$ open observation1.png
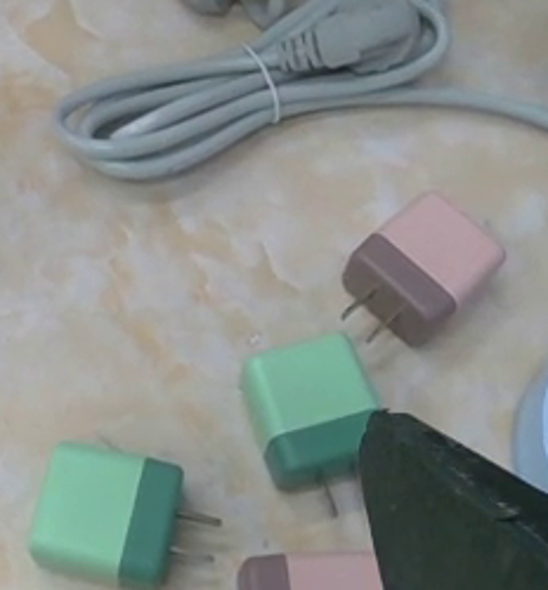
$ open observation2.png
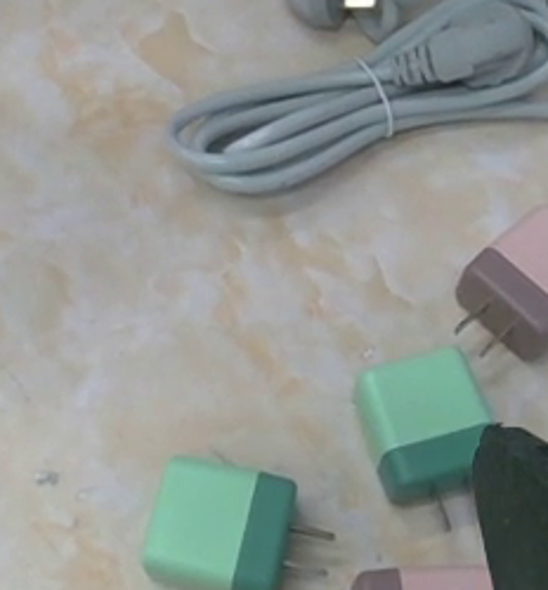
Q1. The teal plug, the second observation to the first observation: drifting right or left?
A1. left

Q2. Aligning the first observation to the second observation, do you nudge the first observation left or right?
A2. right

